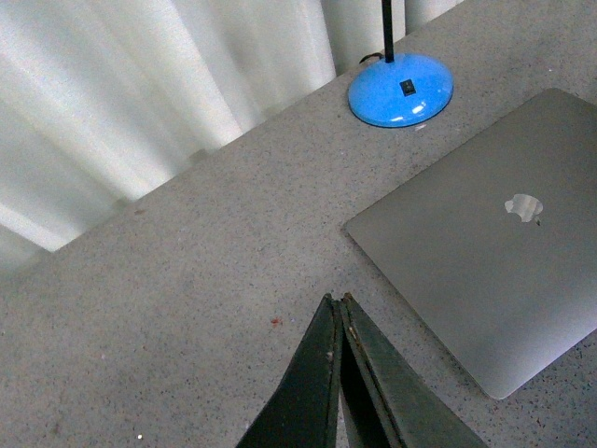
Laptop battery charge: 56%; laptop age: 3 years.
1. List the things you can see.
Laptop, blue round base with a dark pole, pale curtain, grey surface, dark gripper.
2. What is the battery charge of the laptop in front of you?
The laptop's battery charge is 56%.
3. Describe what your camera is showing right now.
I'm looking down at a grey speckled surface with a closed grey laptop lying on the right. A round blue base with a dark pole stands near the top, and a pale curtain hangs along the upper left. The dark tips of my gripper point in from the bottom.
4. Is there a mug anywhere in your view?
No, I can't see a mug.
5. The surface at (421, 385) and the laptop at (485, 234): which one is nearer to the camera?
the surface at (421, 385)
